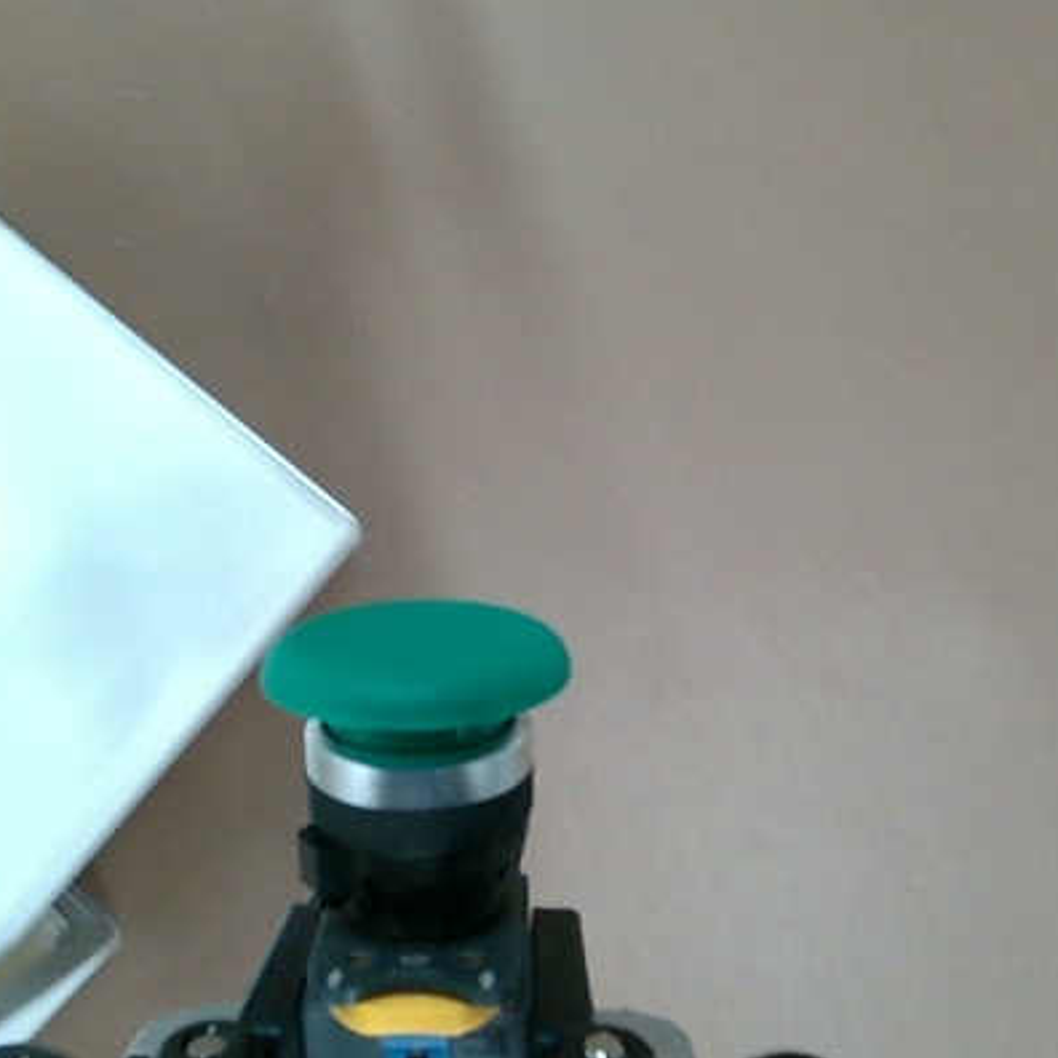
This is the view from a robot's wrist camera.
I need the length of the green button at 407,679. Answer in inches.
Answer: Best guess, 1.5 in.
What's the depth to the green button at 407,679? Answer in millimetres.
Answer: 122 mm or so.
